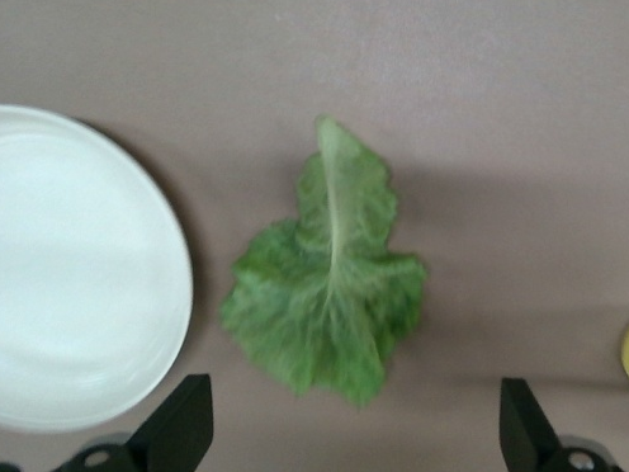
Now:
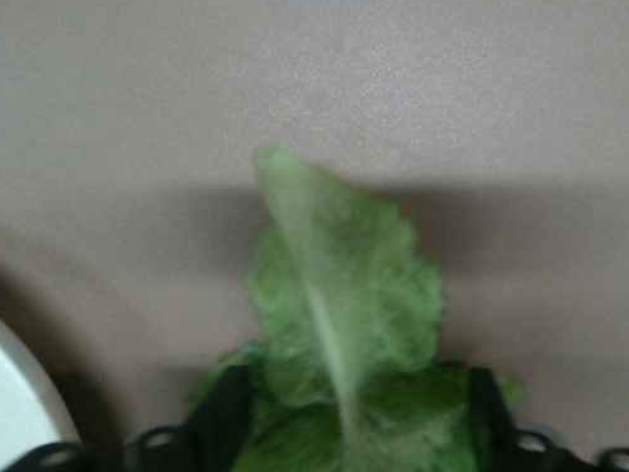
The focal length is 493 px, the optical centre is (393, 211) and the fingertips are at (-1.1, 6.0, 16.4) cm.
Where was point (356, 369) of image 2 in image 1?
[344, 235]
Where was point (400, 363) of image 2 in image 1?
[367, 239]
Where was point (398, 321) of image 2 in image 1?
[369, 215]
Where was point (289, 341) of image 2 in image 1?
[312, 218]
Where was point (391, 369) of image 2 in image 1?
[362, 241]
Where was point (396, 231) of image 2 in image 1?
[377, 169]
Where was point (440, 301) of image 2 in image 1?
[395, 212]
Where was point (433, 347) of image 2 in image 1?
[386, 234]
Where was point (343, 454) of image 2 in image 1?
[328, 280]
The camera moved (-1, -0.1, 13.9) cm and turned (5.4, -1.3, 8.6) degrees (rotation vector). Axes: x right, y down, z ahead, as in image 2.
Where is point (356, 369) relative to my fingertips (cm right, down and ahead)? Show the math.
Same point in image 1: (344, 235)
Lens distortion: small
With the camera's turn undone = (344, 235) rotated by (-5.4, 1.3, -8.6) degrees = (362, 288)
Shift in y = 288 - 369 = -81 px
Pixels from centre = 288 - 211 = 77 px
Depth = (focal length * move down - pixels from centre * move ahead) / shift = (493 * (-0.1) - 77 * 13.9) / (-81) = (-49.3 - 1070.3) / (-81) = -1119.6 / (-81) = 13.8 cm
Right of the camera = (x - centre x) * depth / focal length = (356 - 393) * 13.8 / 493 = -1.0 cm
Down from the camera = (y - centre y) * depth / focal length = (369 - 211) * 13.8 / 493 = 4.4 cm
Offset = (right, down, depth) - fingertips = (-1.0, 4.4, 13.8) - (-1.1, 6.0, 16.4) = (0.1, -1.6, -2.6) cm
Would the fingertips close on that exact spot? no
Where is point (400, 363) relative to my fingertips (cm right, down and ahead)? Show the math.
Same point in image 1: (367, 239)
Lens distortion: small
With the camera's turn undone = (367, 239) rotated by (-5.4, 1.3, -8.6) degrees = (386, 289)
Shift in y = 289 - 363 = -74 px
Pixels from centre = 289 - 211 = 78 px
Depth = (focal length * move down - pixels from centre * move ahead) / shift = (493 * (-0.1) - 78 * 13.9) / (-74) = (-49.3 - 1084.2) / (-74) = -1133.5 / (-74) = 15.3 cm
Right of the camera = (x - centre x) * depth / focal length = (400 - 393) * 15.3 / 493 = 0.2 cm
Down from the camera = (y - centre y) * depth / focal length = (363 - 211) * 15.3 / 493 = 4.7 cm
Offset = (right, down, depth) - fingertips = (0.2, 4.7, 15.3) - (-1.1, 6.0, 16.4) = (1.3, -1.3, -1.1) cm
Would the fingertips close on that exact spot? maybe
